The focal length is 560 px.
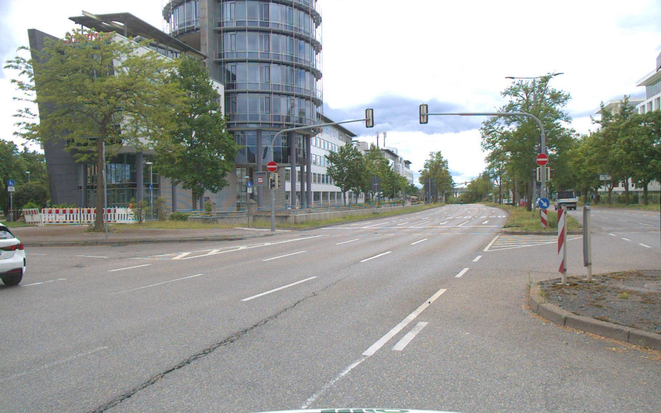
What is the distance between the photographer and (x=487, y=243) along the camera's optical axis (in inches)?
793

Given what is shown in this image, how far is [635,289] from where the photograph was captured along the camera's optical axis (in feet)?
27.9

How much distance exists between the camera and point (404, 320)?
24.6ft

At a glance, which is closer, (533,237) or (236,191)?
(533,237)

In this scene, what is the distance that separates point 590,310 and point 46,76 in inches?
1065

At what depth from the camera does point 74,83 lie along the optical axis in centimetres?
2913

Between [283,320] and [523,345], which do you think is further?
[283,320]

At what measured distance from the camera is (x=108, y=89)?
26171mm

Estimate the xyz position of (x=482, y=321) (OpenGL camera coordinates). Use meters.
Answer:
(1.93, -1.48, -7.31)

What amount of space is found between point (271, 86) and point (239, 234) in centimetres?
3957

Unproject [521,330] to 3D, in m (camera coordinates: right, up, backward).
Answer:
(2.25, -1.48, -6.75)

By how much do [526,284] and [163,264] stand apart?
10473 millimetres

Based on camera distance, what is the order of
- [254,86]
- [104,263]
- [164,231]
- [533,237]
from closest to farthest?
[104,263]
[533,237]
[164,231]
[254,86]

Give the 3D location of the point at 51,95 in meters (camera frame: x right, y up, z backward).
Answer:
(-13.85, 5.01, -27.04)

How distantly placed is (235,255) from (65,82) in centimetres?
1631

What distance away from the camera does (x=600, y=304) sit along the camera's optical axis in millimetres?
7458

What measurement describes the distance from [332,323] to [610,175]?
264 feet

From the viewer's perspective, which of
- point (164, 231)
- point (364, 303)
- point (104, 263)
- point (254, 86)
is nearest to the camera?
point (364, 303)

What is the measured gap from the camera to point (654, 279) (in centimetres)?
946

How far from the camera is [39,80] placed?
94.3 ft

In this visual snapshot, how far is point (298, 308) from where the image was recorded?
8624 mm

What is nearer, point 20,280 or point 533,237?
point 20,280

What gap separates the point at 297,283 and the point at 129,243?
15757 mm
